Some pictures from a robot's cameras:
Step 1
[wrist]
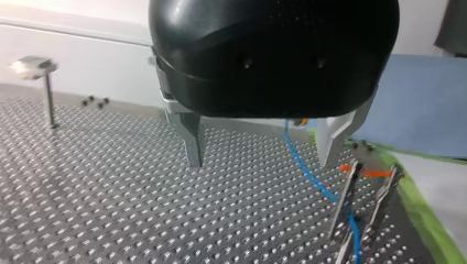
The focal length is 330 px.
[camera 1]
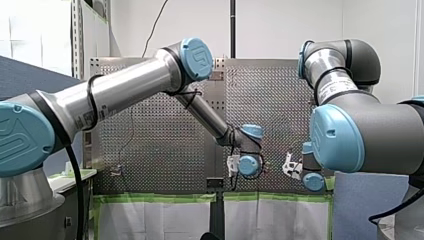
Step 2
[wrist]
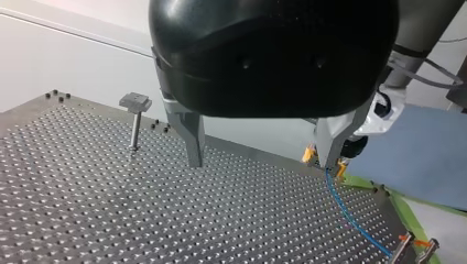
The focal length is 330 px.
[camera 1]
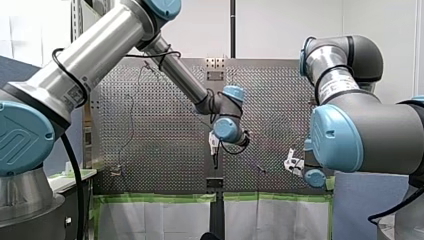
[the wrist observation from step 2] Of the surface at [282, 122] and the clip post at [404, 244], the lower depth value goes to the clip post at [404, 244].
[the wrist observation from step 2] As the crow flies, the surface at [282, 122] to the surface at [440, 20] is 0.897 m.
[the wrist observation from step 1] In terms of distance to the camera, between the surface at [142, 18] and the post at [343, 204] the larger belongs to the surface at [142, 18].
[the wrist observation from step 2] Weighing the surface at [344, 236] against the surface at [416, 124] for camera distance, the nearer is the surface at [344, 236].
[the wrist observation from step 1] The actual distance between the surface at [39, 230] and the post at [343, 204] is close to 0.296 m.
